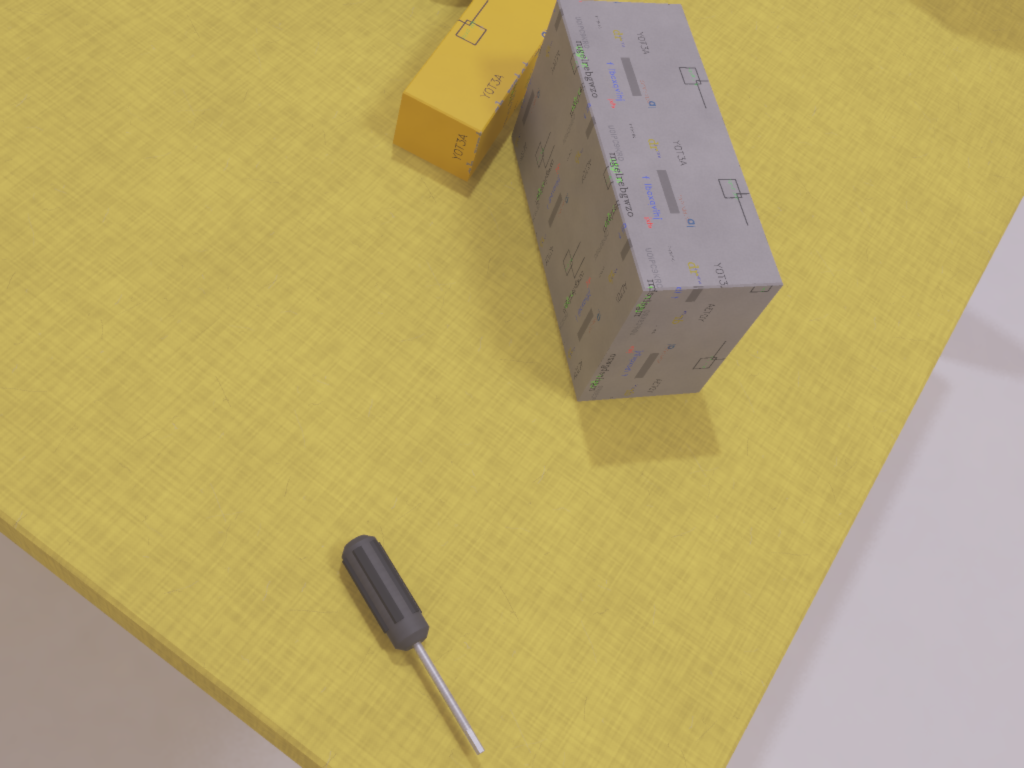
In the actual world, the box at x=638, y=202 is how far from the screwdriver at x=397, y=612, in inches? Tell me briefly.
The estimated distance from the screwdriver at x=397, y=612 to the box at x=638, y=202 is 7.7 inches.
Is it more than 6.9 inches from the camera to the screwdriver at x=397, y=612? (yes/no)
Yes.
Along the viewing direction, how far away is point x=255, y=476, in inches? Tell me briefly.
Point x=255, y=476 appears at a camera distance of 18.2 inches.
